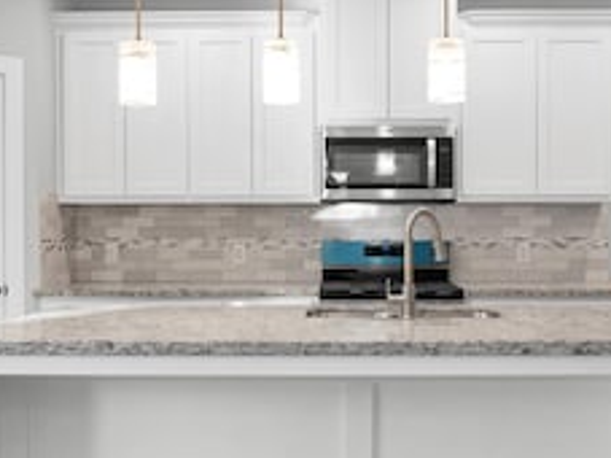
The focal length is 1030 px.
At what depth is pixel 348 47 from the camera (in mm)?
5305

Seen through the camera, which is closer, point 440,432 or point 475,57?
point 440,432

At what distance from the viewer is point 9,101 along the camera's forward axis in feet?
16.5

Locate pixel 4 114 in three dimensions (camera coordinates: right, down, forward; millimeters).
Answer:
(-1451, -548, 5021)

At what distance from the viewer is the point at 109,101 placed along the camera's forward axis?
543cm

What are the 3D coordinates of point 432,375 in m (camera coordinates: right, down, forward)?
(0.33, 0.38, 2.65)

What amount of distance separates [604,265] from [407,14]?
1757 millimetres

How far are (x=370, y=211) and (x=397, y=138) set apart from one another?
1.84ft

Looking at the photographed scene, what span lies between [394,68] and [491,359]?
9.48 ft

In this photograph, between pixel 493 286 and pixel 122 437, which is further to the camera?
pixel 493 286

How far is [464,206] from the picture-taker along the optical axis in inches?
223

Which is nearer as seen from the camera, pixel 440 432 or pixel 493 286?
pixel 440 432

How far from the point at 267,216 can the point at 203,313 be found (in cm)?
242

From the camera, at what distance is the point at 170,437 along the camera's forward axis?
2.97m

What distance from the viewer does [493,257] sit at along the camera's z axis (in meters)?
5.68

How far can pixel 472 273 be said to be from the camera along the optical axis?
5.67 meters

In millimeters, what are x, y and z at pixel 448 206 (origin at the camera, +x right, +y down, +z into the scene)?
(786, -123, 5651)

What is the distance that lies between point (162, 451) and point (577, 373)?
119cm

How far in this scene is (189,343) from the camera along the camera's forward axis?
263 cm

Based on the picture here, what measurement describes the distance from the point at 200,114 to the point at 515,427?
2.97m

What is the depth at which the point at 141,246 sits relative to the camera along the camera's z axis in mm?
5741
